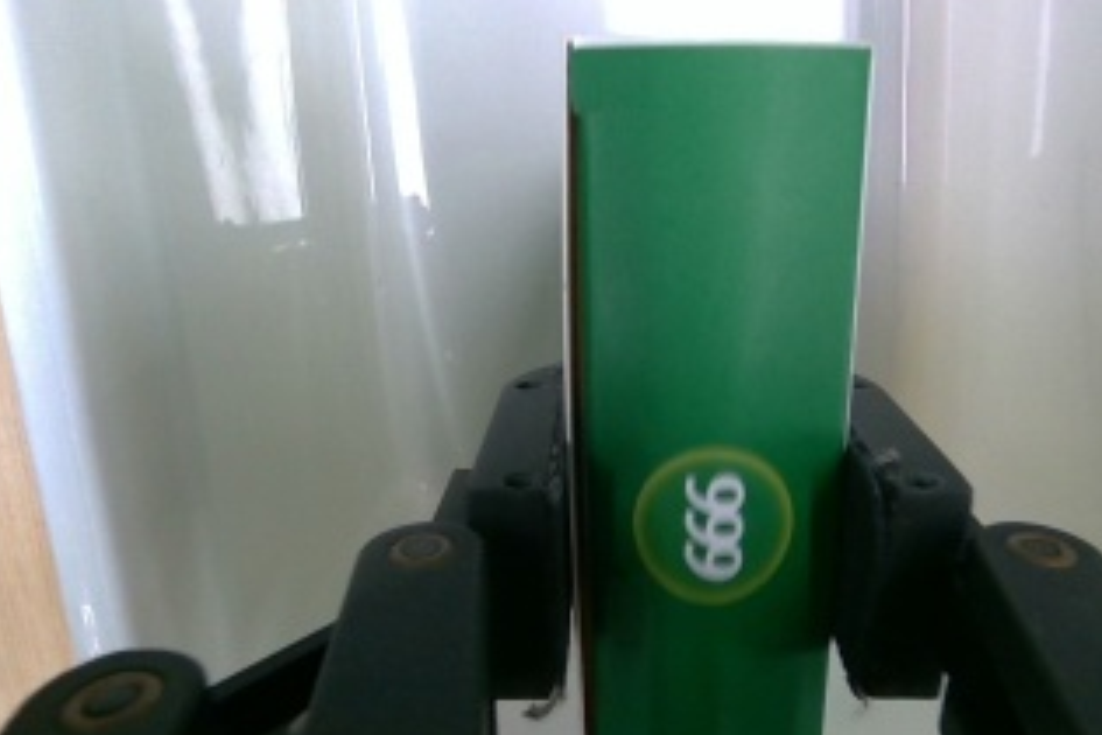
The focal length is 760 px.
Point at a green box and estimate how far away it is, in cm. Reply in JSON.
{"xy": [715, 131], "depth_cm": 7.5}
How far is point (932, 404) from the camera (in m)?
0.23
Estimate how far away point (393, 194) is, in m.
0.20
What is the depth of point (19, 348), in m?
0.20
